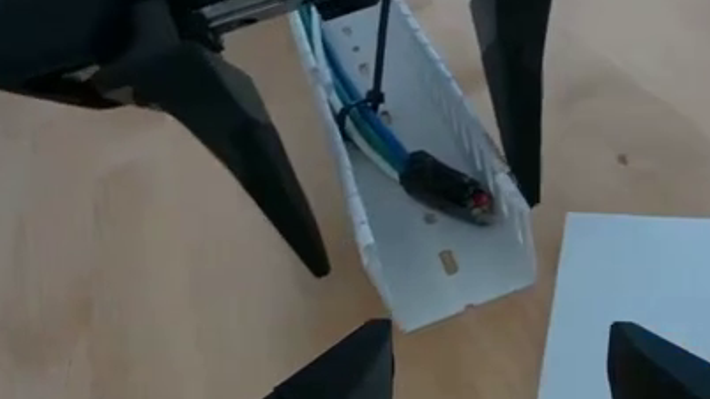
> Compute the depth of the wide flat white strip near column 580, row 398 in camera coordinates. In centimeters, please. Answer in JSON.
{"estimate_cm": 16.7}
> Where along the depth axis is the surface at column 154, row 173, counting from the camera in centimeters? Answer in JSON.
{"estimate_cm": 32.9}
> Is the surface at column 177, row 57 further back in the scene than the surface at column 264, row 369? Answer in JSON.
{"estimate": false}
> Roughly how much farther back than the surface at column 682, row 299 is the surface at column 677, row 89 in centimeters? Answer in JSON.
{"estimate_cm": 8.0}
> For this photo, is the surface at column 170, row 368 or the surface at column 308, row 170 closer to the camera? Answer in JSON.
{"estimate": "surface at column 170, row 368"}
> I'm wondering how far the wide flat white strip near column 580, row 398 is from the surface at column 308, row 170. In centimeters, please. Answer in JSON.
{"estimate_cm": 17.0}
